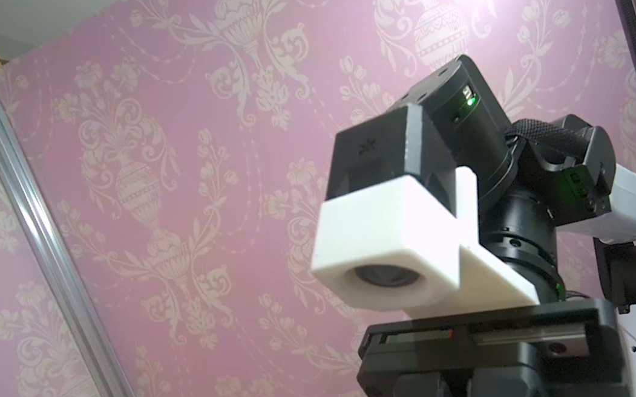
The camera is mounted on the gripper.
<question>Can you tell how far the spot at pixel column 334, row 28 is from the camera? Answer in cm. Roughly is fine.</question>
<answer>About 66 cm.</answer>
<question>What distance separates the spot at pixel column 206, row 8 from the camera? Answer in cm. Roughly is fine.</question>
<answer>About 71 cm.</answer>
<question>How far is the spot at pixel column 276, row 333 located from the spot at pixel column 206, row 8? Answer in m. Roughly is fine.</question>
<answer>About 0.51 m.</answer>
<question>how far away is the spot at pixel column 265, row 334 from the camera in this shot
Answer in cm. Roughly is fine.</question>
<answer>About 73 cm.</answer>
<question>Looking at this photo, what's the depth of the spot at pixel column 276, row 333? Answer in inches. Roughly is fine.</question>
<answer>About 28 in.</answer>
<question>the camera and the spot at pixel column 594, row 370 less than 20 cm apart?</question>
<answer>Yep.</answer>
